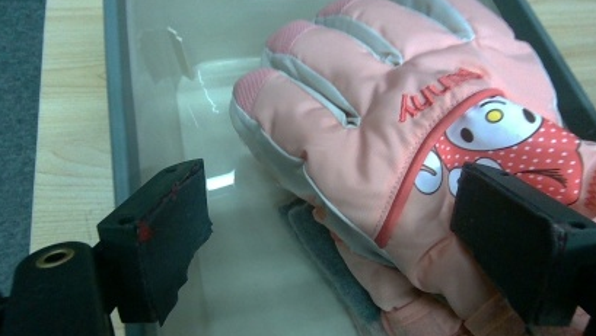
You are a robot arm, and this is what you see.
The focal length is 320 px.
### Report the depth value at the pink glove @ (400, 140).
Approximately 94 mm.

### Range to pixel (510, 143)?
Approximately 80 mm.

### Does pixel (178, 268) or pixel (22, 93) sit farther from the camera?
Pixel (22, 93).

